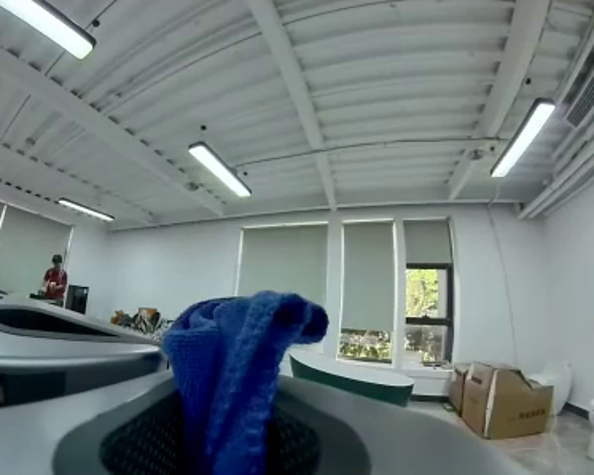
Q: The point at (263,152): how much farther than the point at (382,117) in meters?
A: 0.53
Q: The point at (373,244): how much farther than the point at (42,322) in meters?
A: 3.83
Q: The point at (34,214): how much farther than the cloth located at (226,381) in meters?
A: 3.03
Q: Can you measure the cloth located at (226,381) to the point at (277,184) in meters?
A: 3.64
